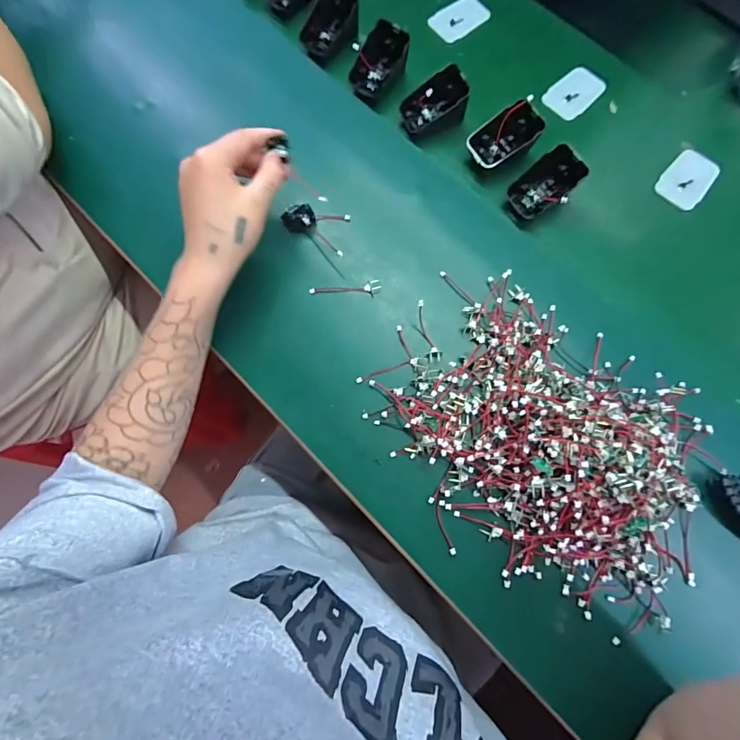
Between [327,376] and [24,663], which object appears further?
[327,376]

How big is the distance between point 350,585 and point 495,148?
0.44m

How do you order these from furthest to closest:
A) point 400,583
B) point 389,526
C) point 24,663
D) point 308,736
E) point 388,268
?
point 400,583 → point 388,268 → point 389,526 → point 308,736 → point 24,663

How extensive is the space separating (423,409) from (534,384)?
0.321 feet

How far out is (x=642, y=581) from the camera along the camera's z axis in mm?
315

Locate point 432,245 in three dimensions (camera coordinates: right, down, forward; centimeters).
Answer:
(6.2, -12.4, 39.7)

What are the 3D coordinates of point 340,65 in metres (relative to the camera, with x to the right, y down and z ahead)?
(-0.033, -0.345, 0.449)

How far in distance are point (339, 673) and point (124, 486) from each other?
0.662 feet

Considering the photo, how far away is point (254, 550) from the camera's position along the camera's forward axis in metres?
0.34

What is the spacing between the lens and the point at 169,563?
0.909 ft

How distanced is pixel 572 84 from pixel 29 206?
1.980 feet

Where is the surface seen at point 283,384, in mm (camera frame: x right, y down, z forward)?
(-81, 13, 374)

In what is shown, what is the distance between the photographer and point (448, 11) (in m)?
0.47

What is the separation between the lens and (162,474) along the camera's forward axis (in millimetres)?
350

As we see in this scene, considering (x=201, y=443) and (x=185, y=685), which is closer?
(x=185, y=685)

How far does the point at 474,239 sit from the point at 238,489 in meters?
0.42

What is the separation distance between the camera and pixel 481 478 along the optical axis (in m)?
0.34

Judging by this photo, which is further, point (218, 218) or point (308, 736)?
point (218, 218)

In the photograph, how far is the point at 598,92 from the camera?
1.459ft

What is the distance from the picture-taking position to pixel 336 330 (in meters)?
0.38

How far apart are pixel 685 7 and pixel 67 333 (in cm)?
90.4

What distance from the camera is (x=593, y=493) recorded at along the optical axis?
0.29 meters

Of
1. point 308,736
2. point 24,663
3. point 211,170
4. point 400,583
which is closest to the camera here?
point 24,663
